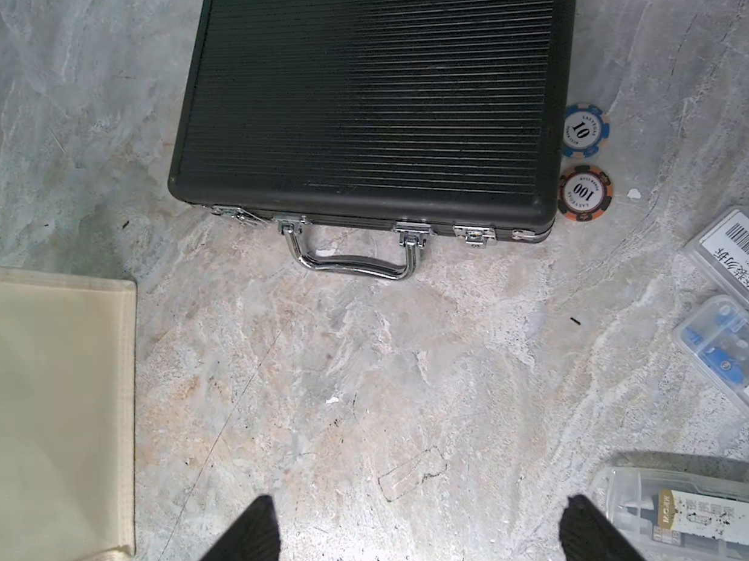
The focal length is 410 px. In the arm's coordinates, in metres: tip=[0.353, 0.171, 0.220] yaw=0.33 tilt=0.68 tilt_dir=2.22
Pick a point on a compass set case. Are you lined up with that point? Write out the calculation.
Compass set case: at (726, 519)
Going straight down, the gripper lands at: (483, 416)
Error right in the image ≈ 0.149 m
Error up in the image ≈ -0.054 m
Image right, in the arm's axes = (cos(yaw), sin(yaw)) = (cos(0.33), sin(0.33)) = (0.946, 0.324)
Image up, in the arm's axes = (-sin(yaw), cos(yaw)) = (-0.324, 0.946)
Move = error right × image right + error up × image up = 0.149 × (0.946, 0.324) + (-0.054) × (-0.324, 0.946) = (0.158, -0.003) m
Goal = tip + move = (0.353, 0.171) + (0.158, -0.003) = (0.511, 0.168) m
Length of the move = √(0.158² + (-0.003)²) = 0.158 m
Lined up (within 0.02 m)? 0.158 ≥ 0.02, so no
